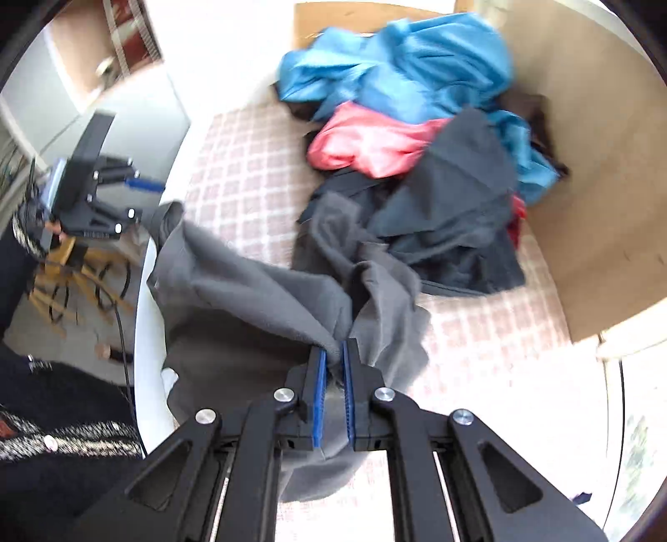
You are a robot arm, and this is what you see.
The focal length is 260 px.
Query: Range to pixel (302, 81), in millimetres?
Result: 331 millimetres
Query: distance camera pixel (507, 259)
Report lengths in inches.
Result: 11.3 inches
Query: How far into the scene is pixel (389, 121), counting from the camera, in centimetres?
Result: 31.2 centimetres
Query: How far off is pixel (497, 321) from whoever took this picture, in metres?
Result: 0.306 metres
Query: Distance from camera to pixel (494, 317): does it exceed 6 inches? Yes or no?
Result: yes
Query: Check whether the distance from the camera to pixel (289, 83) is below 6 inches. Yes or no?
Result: no
